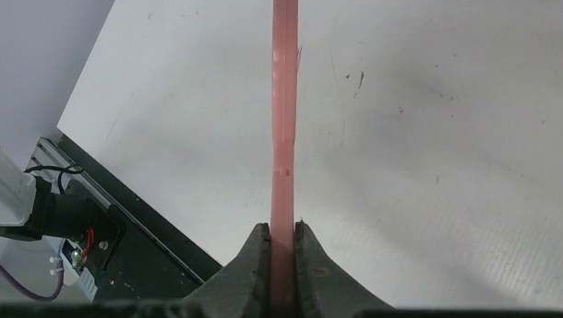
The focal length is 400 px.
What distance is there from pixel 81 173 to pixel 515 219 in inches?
25.24

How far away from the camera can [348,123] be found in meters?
0.382

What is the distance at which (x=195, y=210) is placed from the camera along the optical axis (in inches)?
18.65

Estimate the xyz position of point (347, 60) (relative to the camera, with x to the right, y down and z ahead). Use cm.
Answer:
(6.7, -9.8, 40.5)

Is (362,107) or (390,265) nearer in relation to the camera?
(390,265)

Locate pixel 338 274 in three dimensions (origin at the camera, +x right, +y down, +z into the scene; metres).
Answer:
(0.013, 0.027, 0.092)

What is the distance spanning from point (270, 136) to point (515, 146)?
0.236 m

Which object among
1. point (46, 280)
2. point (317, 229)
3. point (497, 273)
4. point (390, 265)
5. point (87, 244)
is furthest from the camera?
point (46, 280)

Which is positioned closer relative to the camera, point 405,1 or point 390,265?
point 390,265

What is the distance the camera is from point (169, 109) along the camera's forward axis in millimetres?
571

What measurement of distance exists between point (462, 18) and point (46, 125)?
799 millimetres

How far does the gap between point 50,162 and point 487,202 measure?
75.8cm

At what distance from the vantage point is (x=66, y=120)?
2.549 ft

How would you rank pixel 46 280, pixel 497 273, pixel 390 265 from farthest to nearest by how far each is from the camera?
pixel 46 280
pixel 390 265
pixel 497 273

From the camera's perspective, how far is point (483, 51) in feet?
1.064

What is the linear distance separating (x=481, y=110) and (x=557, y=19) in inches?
3.27

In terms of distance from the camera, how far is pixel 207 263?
0.441 metres

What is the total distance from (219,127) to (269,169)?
107 mm

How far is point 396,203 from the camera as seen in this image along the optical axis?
1.077 feet

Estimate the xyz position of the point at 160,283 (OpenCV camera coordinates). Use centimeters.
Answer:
(-14.7, 15.1, 47.6)

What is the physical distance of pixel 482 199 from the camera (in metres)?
0.289

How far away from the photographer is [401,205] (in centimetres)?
32.5
